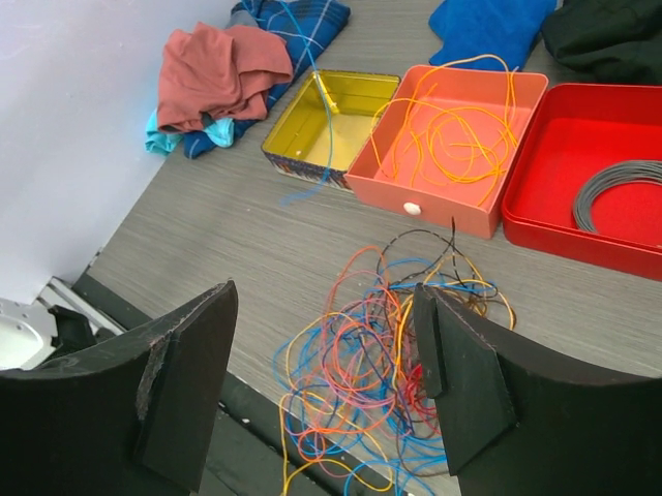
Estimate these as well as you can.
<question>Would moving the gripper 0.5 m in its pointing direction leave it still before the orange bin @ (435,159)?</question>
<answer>no</answer>
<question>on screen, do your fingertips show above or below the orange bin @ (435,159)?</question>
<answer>The fingertips appear below the orange bin @ (435,159) in the shot.</answer>
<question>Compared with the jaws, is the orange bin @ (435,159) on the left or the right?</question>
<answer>Right, as far as I can tell.</answer>
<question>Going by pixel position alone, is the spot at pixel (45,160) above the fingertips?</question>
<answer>Yes.</answer>
